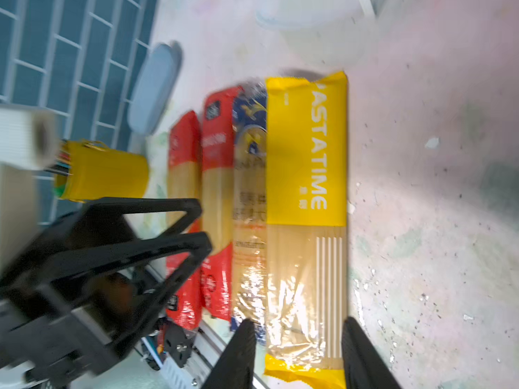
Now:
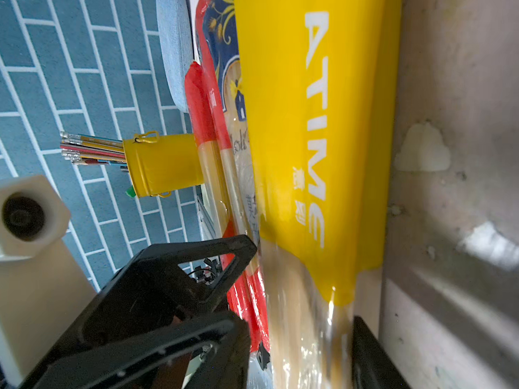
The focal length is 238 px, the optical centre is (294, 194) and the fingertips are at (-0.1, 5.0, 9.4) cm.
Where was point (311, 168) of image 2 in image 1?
[314, 184]
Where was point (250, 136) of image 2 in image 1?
[268, 162]
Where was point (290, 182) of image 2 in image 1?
[297, 191]
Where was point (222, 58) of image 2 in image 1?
[244, 123]
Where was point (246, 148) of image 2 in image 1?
[253, 167]
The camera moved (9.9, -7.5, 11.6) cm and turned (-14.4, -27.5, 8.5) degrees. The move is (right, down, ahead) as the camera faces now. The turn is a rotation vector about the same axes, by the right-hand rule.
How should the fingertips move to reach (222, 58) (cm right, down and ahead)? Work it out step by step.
Same point in image 1: (244, 123)
Lens distortion: small
With the camera's turn undone = (244, 123) rotated by (14.4, 27.5, -8.5) degrees = (345, 50)
Shift in x = 345 − 222 = 123 px
Pixels from centre = 345 − 294 = 51 px
Depth = (focal length × move right − pixels from centre × move ahead) / shift = (238 × 9.9 − 51 × 11.6) / 123 = (2356.2 − 591.6) / 123 = 1764.6 / 123 = 14.3 cm
Right of the camera ≈ -4.4 cm
Down from the camera ≈ -7.7 cm
From the fingertips = (right, down, depth) − fingertips = (-4.4, -7.7, 14.3) − (-0.1, 5.0, 9.4) = (-4.3, -12.7, 4.9) cm
Between the fingers? no
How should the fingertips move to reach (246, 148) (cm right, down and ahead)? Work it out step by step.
Same point in image 1: (253, 167)
Lens distortion: small
With the camera's turn undone = (253, 167) rotated by (14.4, 27.5, -8.5) degrees = (362, 98)
Shift in x = 362 − 246 = 116 px
Pixels from centre = 362 − 294 = 68 px
Depth = (focal length × move right − pixels from centre × move ahead) / shift = (238 × 9.9 − 68 × 11.6) / 116 = (2356.2 − 788.8) / 116 = 1567.4 / 116 = 13.5 cm
Right of the camera ≈ -2.7 cm
Down from the camera ≈ -2.4 cm
From the fingertips = (right, down, depth) − fingertips = (-2.7, -2.4, 13.5) − (-0.1, 5.0, 9.4) = (-2.6, -7.4, 4.1) cm
Between the fingers? no
